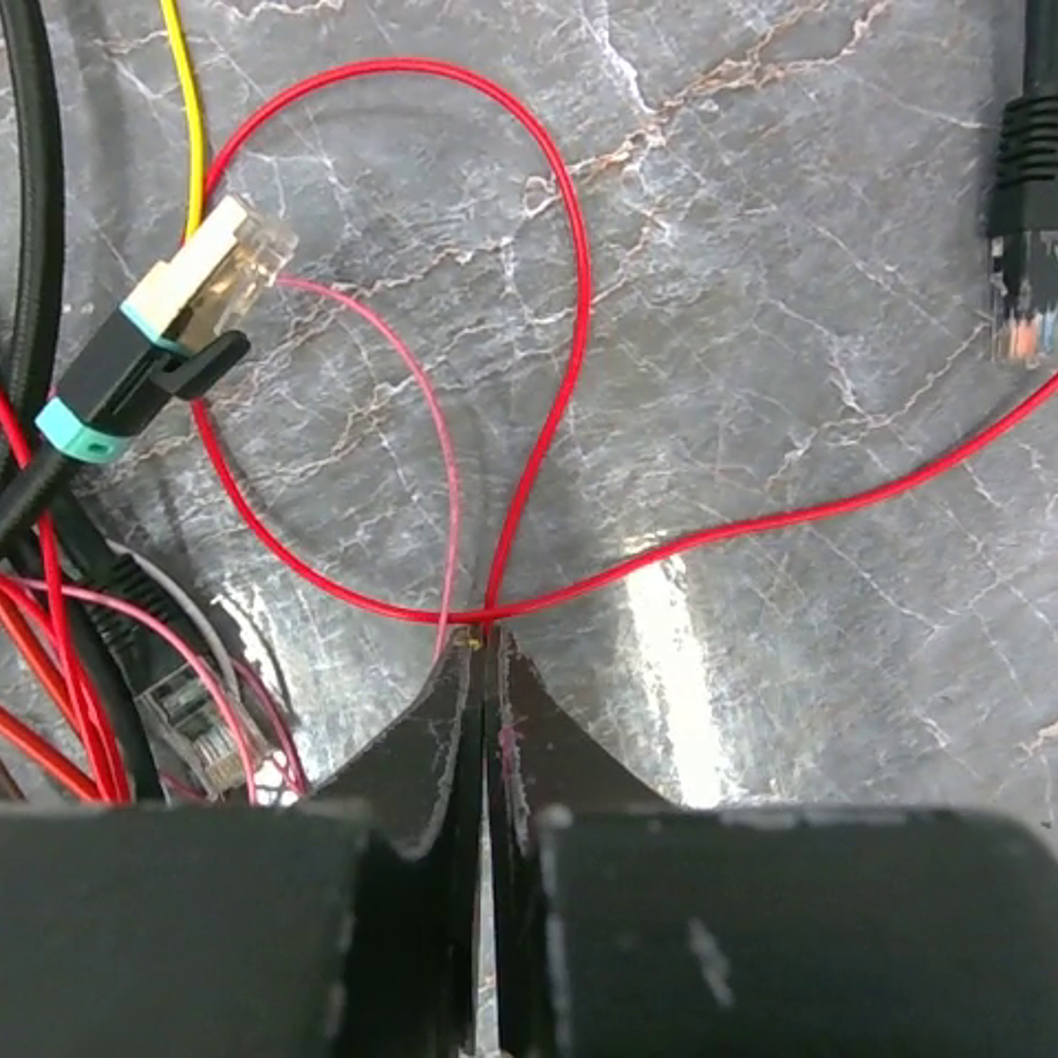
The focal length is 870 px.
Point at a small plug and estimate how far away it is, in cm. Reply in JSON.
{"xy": [1043, 197], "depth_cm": 13.8}
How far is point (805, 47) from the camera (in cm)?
14.7
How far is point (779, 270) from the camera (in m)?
0.149
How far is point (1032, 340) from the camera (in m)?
0.143
